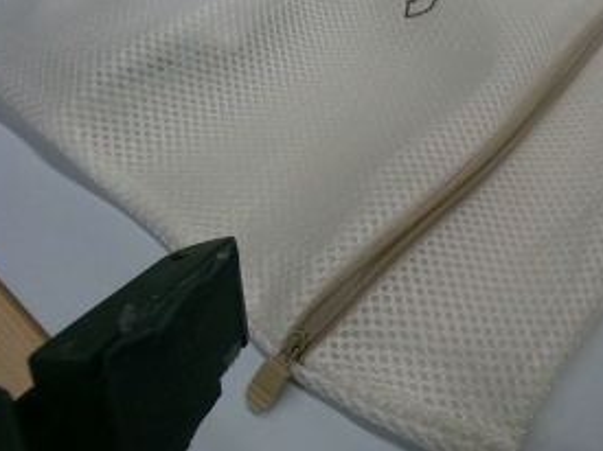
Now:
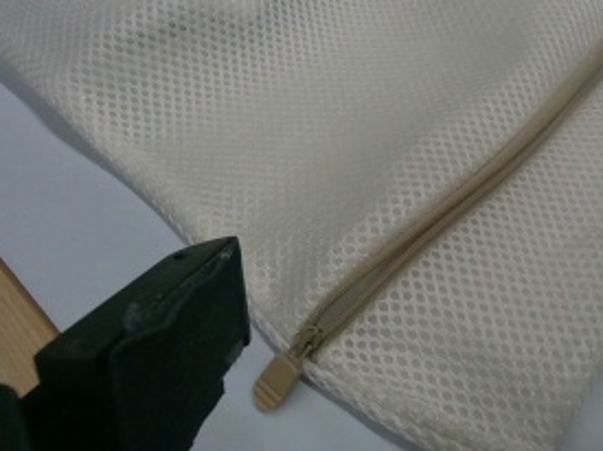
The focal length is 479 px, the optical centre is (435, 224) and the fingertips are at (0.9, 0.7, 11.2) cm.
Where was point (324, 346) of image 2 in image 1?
[311, 349]
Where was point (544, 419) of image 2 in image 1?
[516, 405]
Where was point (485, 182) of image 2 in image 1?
[457, 190]
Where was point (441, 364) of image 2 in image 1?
[420, 360]
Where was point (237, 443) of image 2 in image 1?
[233, 445]
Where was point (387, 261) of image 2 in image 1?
[366, 267]
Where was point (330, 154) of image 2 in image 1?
[311, 172]
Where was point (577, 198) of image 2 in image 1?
[544, 200]
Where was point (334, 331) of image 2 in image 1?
[319, 335]
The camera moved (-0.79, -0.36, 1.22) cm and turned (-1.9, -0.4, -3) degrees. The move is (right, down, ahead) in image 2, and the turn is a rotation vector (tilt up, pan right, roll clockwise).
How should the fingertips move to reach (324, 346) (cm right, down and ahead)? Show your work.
In image 1: (311, 349)
Lens distortion: small
With the camera's turn undone = (311, 349) rotated by (1.9, 0.4, 3) degrees = (310, 325)
Parallax in y = 325 - 346 = -21 px
Pixels from centre = 325 - 224 = 101 px
Depth = (focal length · move down - pixels from centre · move ahead) / parallax = (479 · (-0.36) - 101 · 1.22) / (-21) = (-172.44 - 123.22) / (-21) = -295.66 / (-21) = 14.1 cm
Right of the camera = (x - centre x) · depth / focal length = (324 - 435) · 14.1 / 479 = -3.3 cm
Down from the camera = (y - centre y) · depth / focal length = (346 - 224) · 14.1 / 479 = 3.6 cm
Offset = (right, down, depth) - fingertips = (-3.3, 3.6, 14.1) - (0.9, 0.7, 11.2) = (-4.2, 2.9, 2.9) cm
Between the fingers? no
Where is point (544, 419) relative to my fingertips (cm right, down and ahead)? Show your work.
In image 1: (516, 405)
Lens distortion: small
With the camera's turn undone = (516, 405) rotated by (1.9, 0.4, 3) degrees = (509, 391)
Parallax in x = 509 - 544 = -35 px
Pixels from centre = 509 - 435 = 74 px
Depth = (focal length · move right - pixels from centre · move ahead) / parallax = (479 · (-0.79) - 74 · 1.22) / (-35) = (-378.41 - 90.28) / (-35) = -468.69 / (-35) = 13.4 cm
Right of the camera = (x - centre x) · depth / focal length = (544 - 435) · 13.4 / 479 = 3.0 cm
Down from the camera = (y - centre y) · depth / focal length = (419 - 224) · 13.4 / 479 = 5.5 cm
Offset = (right, down, depth) - fingertips = (3.0, 5.5, 13.4) - (0.9, 0.7, 11.2) = (2.1, 4.8, 2.2) cm
Between the fingers? no
